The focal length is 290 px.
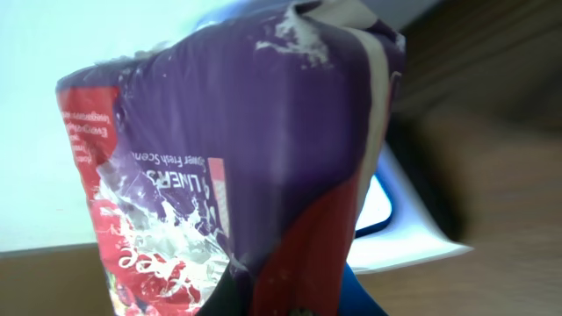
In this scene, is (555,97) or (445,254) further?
(445,254)

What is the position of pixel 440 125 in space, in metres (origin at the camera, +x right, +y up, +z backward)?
(0.113, 0.022, -0.197)

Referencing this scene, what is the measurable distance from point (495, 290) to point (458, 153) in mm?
84

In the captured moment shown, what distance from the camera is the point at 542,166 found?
157 mm

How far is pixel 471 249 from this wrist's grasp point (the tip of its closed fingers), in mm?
149

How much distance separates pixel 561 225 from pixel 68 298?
0.899 m

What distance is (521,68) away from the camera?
0.167 metres

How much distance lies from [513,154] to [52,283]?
35.77 inches

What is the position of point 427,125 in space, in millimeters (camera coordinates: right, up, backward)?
(107, 23, -204)

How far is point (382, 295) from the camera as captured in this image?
0.713 feet

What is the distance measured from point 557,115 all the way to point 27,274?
95.2 cm

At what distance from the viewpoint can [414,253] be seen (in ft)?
0.643

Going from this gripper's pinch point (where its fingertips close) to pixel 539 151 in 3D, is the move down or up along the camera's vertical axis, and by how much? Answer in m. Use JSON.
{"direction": "up", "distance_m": 0.038}

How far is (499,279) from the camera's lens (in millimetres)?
167

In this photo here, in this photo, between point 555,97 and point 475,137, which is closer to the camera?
point 555,97

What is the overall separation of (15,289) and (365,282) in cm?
81.5

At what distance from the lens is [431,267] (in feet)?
0.635

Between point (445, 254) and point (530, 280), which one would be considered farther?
point (445, 254)

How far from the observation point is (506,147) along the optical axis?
6.66 inches

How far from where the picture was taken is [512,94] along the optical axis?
0.169 meters

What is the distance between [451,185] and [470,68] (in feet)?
0.259

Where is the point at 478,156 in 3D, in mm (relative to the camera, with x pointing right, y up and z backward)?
(127, 0, -179)

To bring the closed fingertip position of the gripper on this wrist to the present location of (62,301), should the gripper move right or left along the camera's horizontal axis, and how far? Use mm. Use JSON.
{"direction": "left", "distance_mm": 515}

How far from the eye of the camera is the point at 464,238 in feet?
0.594

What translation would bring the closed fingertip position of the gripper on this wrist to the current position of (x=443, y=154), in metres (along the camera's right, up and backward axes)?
(0.113, 0.036, -0.099)
